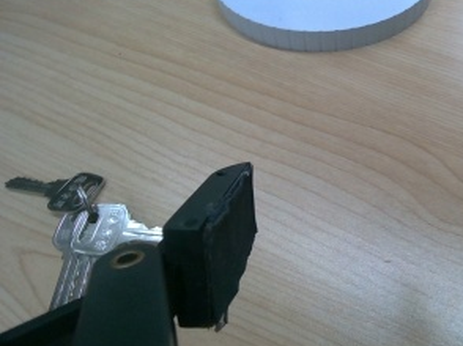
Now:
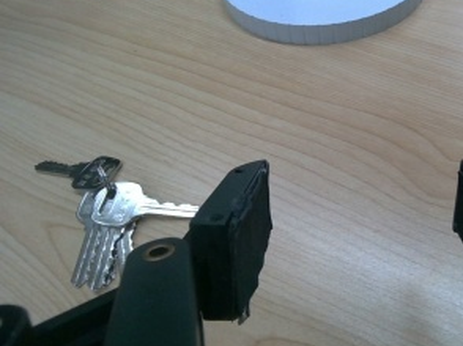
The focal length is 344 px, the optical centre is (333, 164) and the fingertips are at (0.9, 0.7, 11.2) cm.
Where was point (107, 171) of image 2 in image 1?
[88, 190]
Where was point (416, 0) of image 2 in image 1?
[422, 7]
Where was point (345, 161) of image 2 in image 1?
[351, 181]
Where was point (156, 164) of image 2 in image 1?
[144, 182]
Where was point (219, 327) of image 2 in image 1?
out of view
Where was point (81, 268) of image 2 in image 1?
[57, 303]
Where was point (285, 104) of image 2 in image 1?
[285, 117]
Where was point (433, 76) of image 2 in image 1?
[442, 89]
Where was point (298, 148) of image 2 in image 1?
[299, 166]
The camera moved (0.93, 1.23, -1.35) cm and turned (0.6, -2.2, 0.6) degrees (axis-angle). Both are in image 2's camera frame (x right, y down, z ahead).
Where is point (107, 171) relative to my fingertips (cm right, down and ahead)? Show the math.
Same point in image 1: (88, 190)
Lens distortion: small
With the camera's turn undone = (88, 190) rotated by (-0.6, 2.2, -0.6) degrees = (107, 195)
Disparity in y = 195 - 171 = 24 px
Pixels from centre = 195 - 164 = 31 px
Depth = (focal length * move down - pixels from centre * move ahead) / disparity = (344 * 1.23 - 31 * (-1.35)) / 24 = (423.12 - (-41.85)) / 24 = 464.97 / 24 = 19.4 cm
Right of the camera: about -12.9 cm
Down from the camera: about 0.4 cm
From the fingertips = (right, down, depth) - fingertips = (-12.9, 0.4, 19.4) - (0.9, 0.7, 11.2) = (-13.8, -0.3, 8.2) cm
Between the fingers? no
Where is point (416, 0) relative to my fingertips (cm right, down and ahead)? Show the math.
Same point in image 1: (422, 7)
Lens distortion: small
With the camera's turn undone = (422, 7) rotated by (-0.6, 2.2, -0.6) degrees = (434, 9)
Disparity in x = 434 - 416 = 18 px
Pixels from centre = 434 - 333 = 101 px
Depth = (focal length * move right - pixels from centre * move ahead) / disparity = (344 * 0.93 - 101 * (-1.35)) / 18 = (319.92 - (-136.35)) / 18 = 456.27 / 18 = 25.3 cm
Right of the camera: about 6.2 cm
Down from the camera: about -12.2 cm
From the fingertips = (right, down, depth) - fingertips = (6.2, -12.2, 25.3) - (0.9, 0.7, 11.2) = (5.3, -12.9, 14.1) cm
Between the fingers? no
